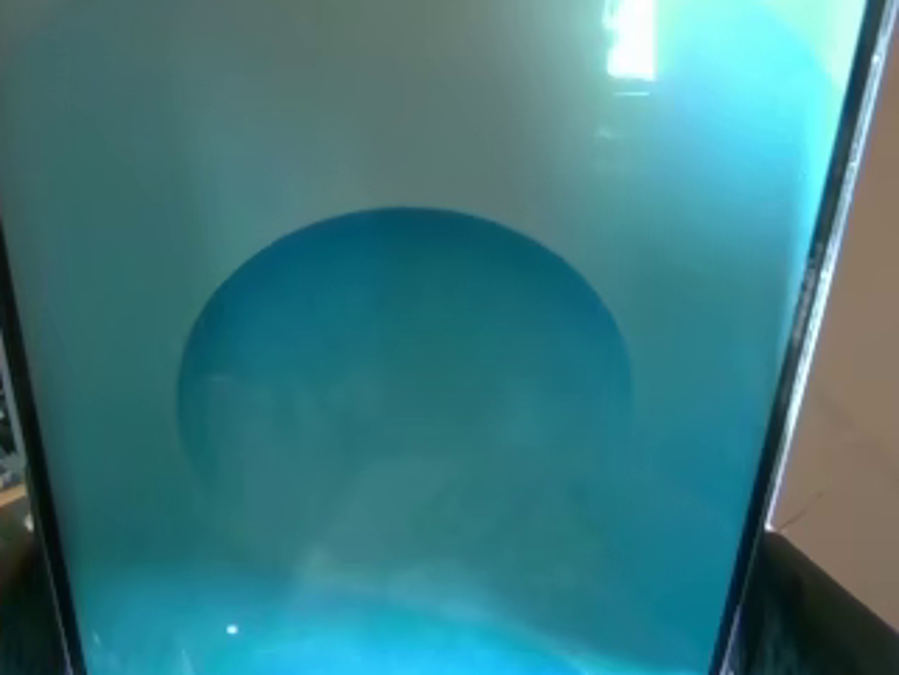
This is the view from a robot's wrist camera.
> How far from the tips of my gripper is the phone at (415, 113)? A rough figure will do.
2 in
